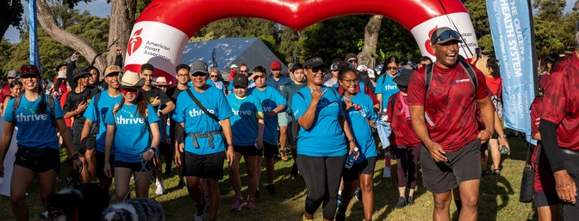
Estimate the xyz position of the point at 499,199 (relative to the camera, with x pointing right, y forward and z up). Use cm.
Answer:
(285, 757, -121)

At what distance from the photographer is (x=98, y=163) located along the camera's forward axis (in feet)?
23.4

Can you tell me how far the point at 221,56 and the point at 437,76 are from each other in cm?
2462

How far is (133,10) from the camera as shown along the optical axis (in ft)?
45.8

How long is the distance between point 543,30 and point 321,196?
41819mm

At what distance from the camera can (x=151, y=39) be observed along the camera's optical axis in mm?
11398

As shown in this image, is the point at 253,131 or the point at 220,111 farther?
the point at 253,131

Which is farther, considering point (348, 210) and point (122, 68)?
point (122, 68)

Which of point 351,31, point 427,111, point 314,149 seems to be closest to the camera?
point 427,111

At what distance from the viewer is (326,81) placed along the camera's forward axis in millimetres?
7206

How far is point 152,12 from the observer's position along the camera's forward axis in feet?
38.0

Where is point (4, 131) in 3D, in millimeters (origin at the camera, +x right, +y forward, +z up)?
(-2885, 5927, -211)

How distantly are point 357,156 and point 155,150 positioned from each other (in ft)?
7.02

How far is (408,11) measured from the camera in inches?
441

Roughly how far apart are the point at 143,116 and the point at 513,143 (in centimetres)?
1001

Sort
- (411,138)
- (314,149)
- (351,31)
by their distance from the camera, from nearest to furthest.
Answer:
(314,149), (411,138), (351,31)

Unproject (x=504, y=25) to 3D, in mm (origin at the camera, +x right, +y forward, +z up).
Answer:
(3249, 8431, 1290)

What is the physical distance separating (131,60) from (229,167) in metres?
5.24

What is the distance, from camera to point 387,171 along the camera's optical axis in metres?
9.38

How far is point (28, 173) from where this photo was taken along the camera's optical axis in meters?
5.78

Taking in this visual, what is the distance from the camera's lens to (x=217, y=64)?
2813cm

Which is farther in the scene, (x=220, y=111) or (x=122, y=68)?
(x=122, y=68)

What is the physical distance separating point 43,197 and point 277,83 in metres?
6.45
